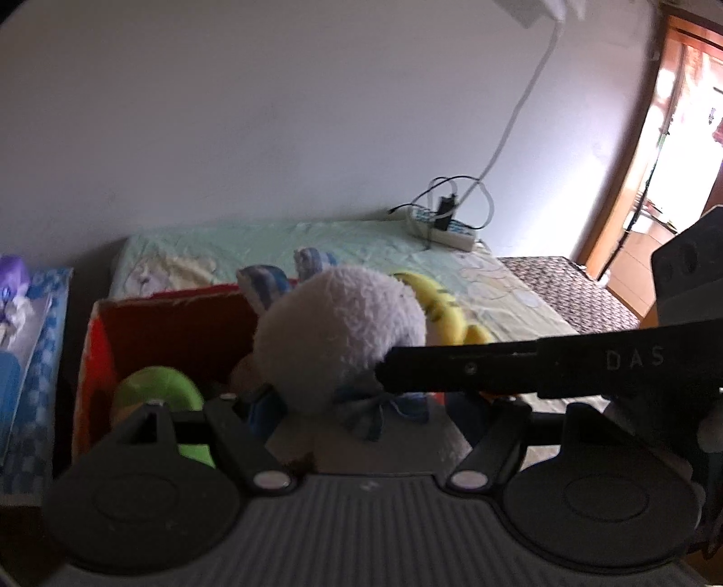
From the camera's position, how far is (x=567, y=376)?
89 millimetres

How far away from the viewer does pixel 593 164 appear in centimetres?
101.5

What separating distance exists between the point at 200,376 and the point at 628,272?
2.738 m

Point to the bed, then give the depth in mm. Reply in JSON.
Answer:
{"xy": [371, 244], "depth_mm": 649}

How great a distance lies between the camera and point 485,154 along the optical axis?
2.552ft

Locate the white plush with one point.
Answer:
[339,334]

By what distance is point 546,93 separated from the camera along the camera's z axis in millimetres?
726

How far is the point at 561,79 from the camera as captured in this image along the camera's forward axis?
0.712 m

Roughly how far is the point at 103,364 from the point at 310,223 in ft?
1.711

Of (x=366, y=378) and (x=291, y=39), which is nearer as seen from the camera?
(x=366, y=378)

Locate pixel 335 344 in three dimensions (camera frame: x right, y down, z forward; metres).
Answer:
(-0.014, 0.016, 0.123)

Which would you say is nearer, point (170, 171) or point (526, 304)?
point (170, 171)

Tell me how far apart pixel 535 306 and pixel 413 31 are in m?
0.596

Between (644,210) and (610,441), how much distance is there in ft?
7.068

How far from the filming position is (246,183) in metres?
0.563

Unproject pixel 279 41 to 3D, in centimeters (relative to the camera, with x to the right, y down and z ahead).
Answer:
(-15.7, -43.5, 42.2)

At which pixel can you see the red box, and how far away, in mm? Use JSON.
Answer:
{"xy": [97, 343], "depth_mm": 181}

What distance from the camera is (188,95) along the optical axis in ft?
1.352

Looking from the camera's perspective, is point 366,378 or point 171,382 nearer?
point 366,378

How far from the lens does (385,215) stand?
758mm
